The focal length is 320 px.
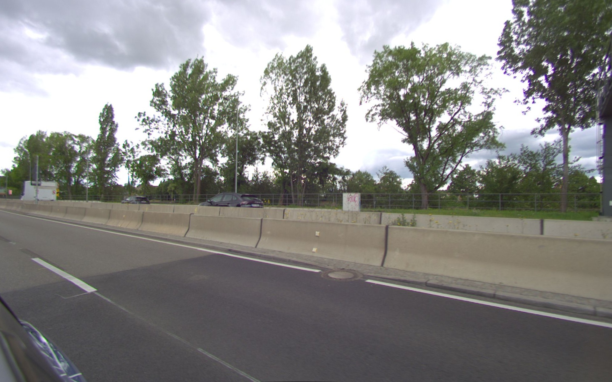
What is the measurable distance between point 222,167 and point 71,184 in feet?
171

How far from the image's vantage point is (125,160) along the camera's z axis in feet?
203

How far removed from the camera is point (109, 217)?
14831 mm

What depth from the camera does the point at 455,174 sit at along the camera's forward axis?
2920 centimetres

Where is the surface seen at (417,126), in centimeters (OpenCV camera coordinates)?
(1003, -532, 2755)

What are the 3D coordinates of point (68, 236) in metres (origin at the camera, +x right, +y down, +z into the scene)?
(-7.34, 1.42, 10.02)

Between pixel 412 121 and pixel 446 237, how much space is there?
27.9 meters

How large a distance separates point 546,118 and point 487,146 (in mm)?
6198

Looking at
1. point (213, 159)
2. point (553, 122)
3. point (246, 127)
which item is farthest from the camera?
point (213, 159)

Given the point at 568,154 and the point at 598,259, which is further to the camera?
the point at 568,154

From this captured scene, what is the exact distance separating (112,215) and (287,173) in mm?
24866

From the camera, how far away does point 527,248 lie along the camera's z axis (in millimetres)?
4638

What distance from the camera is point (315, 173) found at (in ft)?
117

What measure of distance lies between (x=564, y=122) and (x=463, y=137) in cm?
638

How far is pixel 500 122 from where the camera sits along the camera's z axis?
26.1 meters

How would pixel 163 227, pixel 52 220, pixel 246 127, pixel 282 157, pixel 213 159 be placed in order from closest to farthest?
1. pixel 163 227
2. pixel 52 220
3. pixel 282 157
4. pixel 246 127
5. pixel 213 159

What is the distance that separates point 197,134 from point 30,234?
36.0 meters

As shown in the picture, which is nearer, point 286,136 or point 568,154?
point 568,154

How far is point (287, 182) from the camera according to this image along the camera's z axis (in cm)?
3786

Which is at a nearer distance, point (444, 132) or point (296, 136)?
point (444, 132)

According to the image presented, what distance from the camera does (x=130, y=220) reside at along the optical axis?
13328 millimetres

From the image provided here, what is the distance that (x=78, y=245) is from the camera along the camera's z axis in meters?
8.29

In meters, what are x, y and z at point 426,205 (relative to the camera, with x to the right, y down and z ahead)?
(11.11, 1.34, 28.27)
